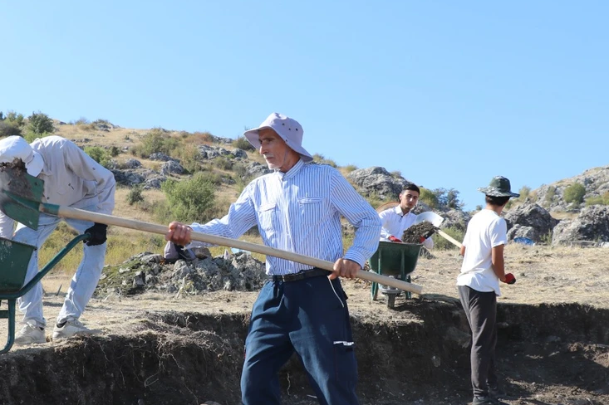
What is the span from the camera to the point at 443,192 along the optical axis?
41.1 metres

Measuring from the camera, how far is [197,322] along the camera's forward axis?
840 cm

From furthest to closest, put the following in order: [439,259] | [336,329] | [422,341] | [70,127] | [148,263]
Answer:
[70,127]
[439,259]
[148,263]
[422,341]
[336,329]

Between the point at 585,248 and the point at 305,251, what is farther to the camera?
the point at 585,248

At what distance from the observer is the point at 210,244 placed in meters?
4.78

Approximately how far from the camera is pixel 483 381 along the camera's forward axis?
8192 mm

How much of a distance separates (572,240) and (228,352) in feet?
59.3

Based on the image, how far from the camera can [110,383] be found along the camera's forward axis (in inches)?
243

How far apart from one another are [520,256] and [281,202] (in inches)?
470

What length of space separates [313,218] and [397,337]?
16.5 feet

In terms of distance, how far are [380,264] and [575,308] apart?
102 inches

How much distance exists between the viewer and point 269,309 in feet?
15.3

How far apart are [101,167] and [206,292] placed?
4622 mm

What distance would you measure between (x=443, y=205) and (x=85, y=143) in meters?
15.6

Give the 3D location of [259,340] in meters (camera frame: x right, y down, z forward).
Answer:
(-0.23, 0.71, 4.66)

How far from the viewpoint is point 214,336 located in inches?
288

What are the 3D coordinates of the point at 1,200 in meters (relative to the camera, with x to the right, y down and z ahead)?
(-1.76, -0.01, 5.23)

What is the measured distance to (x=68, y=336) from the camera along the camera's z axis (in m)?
6.32

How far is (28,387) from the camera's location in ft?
18.7

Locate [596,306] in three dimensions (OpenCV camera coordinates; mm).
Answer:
(3375, 1208, 10608)

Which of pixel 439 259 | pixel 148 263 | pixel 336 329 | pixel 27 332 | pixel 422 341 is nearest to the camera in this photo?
pixel 336 329

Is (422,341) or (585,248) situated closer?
(422,341)

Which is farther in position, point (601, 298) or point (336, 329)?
point (601, 298)
